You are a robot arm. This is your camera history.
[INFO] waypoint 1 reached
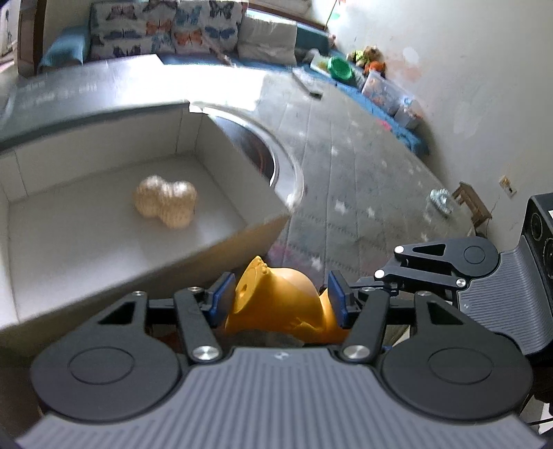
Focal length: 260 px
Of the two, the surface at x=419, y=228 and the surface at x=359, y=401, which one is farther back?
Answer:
surface at x=419, y=228
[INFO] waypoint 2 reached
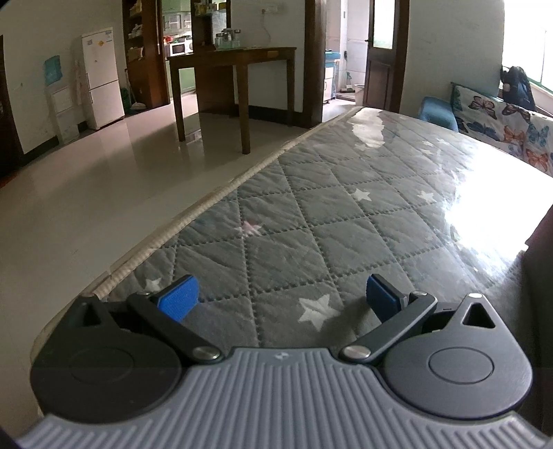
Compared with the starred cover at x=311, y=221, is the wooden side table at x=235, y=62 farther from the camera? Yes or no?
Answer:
Yes.
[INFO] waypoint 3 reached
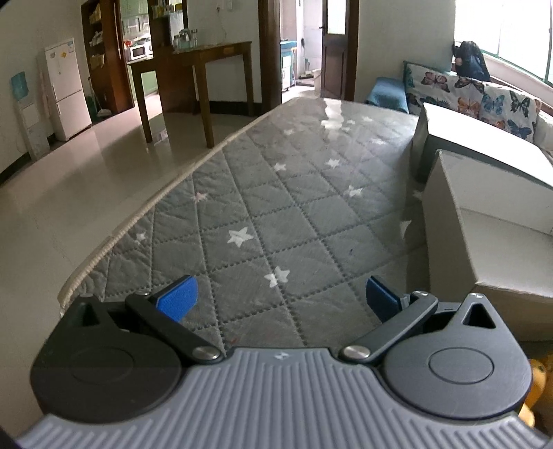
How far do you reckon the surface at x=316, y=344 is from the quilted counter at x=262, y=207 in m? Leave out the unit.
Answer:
0.159
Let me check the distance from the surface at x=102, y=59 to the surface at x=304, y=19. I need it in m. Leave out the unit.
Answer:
3.202
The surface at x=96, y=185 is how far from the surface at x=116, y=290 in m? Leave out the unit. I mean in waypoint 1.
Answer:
0.174
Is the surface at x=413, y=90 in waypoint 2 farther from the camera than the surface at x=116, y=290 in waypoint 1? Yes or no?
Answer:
Yes.
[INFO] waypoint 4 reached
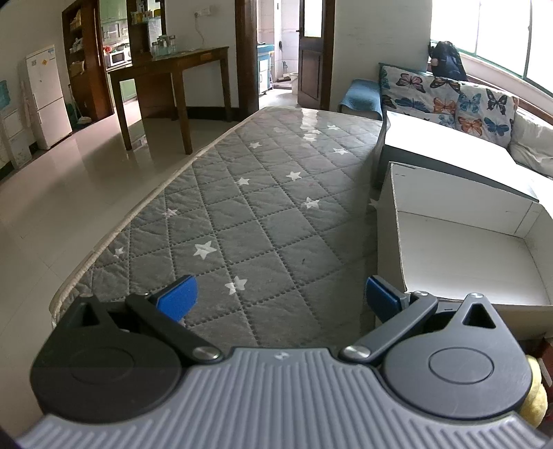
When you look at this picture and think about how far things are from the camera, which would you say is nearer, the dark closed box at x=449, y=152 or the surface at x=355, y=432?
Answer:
surface at x=355, y=432
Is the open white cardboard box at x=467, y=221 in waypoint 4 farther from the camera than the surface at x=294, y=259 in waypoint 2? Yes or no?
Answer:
Yes.
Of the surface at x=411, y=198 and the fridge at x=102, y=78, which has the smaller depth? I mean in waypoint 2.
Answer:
surface at x=411, y=198
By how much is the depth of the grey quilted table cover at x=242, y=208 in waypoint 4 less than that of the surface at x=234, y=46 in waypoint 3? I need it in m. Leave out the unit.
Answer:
1.419
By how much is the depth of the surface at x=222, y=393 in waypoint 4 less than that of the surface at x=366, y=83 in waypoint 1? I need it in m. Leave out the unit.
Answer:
1.987
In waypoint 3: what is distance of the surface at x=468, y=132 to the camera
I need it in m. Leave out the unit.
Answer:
0.300
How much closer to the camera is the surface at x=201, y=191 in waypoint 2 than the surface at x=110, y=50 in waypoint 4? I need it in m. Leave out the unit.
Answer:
1.451
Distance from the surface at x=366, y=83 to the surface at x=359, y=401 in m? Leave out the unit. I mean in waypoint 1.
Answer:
2.460
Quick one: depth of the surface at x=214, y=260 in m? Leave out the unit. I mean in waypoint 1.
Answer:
0.196
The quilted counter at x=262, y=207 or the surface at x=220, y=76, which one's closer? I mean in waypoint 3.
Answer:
quilted counter at x=262, y=207
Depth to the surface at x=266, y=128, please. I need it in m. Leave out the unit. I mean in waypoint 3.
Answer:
0.454
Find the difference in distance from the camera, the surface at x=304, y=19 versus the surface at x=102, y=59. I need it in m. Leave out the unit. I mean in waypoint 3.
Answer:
0.649
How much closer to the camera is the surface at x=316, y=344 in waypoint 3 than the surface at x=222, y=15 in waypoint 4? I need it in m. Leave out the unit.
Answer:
1.562
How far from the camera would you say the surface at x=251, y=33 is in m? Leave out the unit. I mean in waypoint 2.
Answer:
1.959
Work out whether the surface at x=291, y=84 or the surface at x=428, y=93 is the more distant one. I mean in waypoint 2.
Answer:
surface at x=291, y=84
